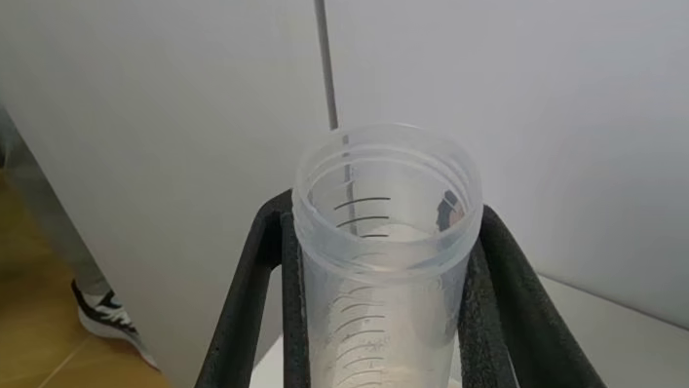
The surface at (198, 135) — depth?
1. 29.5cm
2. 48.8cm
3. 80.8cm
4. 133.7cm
2.

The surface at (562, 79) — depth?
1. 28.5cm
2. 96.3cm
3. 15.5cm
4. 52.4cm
1.

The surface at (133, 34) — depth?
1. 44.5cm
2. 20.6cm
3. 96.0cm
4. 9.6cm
1.

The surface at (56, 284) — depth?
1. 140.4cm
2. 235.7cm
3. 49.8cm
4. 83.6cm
1.

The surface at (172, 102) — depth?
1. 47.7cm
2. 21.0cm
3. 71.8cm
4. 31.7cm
1.

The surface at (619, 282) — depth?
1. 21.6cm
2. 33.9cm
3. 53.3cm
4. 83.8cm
2.

